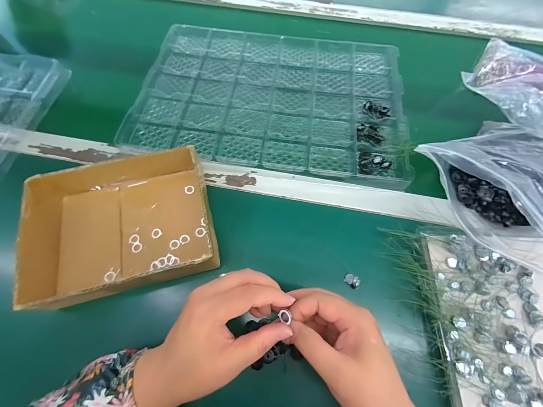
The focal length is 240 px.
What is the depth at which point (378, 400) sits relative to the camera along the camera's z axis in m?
0.167

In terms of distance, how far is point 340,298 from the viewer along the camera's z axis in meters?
0.202

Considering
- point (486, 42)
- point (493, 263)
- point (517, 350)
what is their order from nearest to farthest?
1. point (517, 350)
2. point (493, 263)
3. point (486, 42)

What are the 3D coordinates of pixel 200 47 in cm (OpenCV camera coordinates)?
(-14.3, -31.6, 48.0)

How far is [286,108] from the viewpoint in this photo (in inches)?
16.59

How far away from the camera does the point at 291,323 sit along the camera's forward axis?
203mm

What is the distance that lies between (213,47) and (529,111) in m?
0.580

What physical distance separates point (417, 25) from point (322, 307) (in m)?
0.630

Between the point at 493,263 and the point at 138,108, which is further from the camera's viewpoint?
the point at 138,108

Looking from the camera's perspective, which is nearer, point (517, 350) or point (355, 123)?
point (517, 350)

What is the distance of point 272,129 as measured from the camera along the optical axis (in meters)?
0.397

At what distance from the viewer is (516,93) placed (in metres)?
0.398

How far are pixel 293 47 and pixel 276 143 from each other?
0.782ft

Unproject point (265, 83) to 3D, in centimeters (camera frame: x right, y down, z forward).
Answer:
(-1.1, -22.1, 43.8)

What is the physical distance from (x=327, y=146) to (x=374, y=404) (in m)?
0.320

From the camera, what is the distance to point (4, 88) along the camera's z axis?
16.84 inches

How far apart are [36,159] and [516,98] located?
79.8 centimetres

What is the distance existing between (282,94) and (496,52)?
41.9 centimetres

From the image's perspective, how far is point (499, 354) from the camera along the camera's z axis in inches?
10.02

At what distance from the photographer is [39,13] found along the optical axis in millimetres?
1046

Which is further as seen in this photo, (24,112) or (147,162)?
(24,112)

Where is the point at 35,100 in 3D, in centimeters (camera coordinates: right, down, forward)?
(-40.2, -17.6, 40.3)

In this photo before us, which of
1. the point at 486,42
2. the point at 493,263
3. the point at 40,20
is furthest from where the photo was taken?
the point at 40,20
